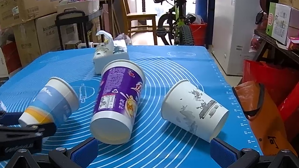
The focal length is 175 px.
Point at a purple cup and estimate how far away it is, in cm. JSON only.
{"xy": [118, 103], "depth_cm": 21.8}
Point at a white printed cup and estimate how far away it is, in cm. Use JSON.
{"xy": [192, 111], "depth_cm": 21.7}
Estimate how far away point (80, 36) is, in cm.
112.5
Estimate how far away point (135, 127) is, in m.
0.263
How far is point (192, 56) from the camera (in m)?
0.525
